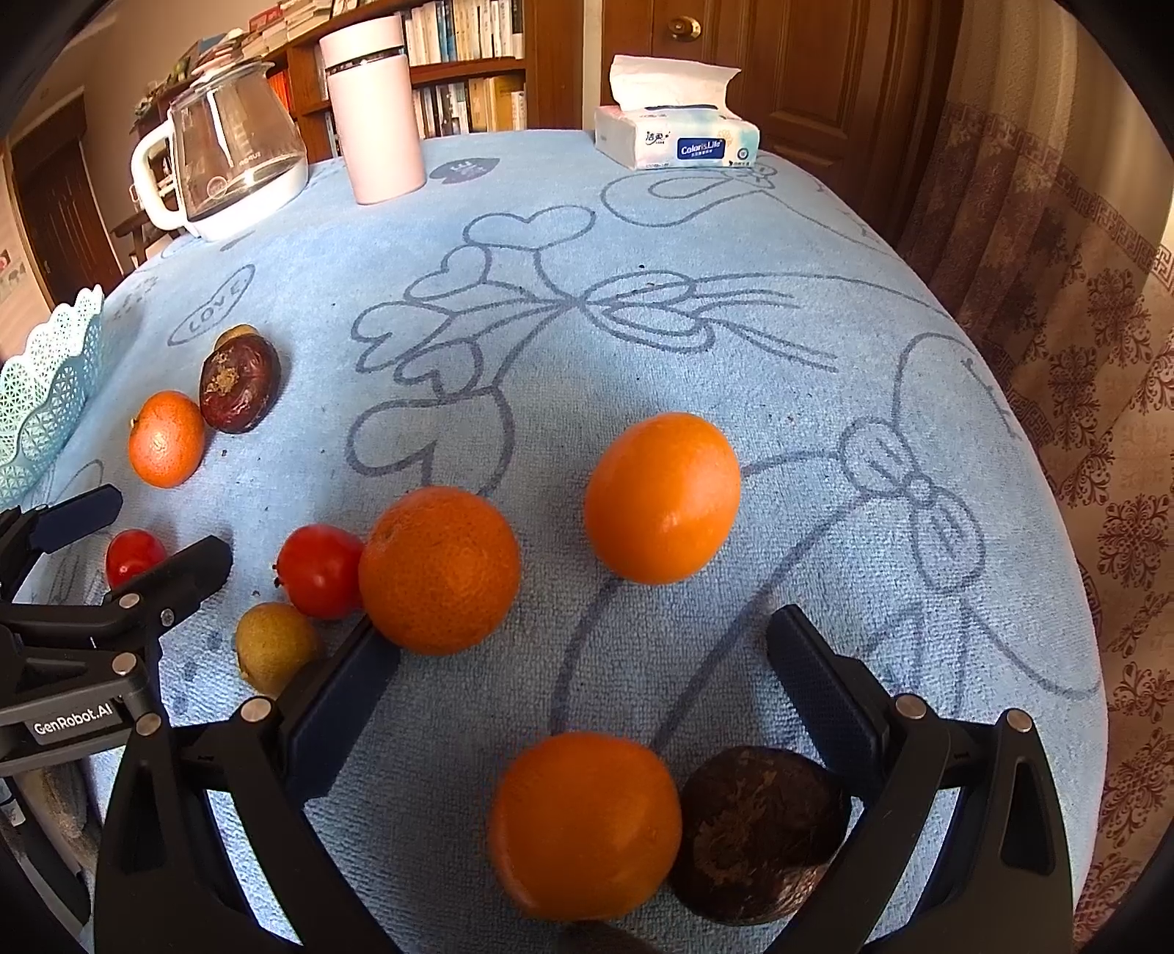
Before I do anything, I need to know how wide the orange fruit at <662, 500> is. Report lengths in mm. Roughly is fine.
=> About 35 millimetres
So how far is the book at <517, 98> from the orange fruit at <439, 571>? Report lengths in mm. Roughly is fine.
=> About 1105 millimetres
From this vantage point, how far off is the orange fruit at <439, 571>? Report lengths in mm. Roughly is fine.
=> About 85 millimetres
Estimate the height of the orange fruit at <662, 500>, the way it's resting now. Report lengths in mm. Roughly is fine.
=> About 32 millimetres
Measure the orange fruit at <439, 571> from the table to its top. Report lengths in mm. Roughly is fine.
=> About 32 millimetres
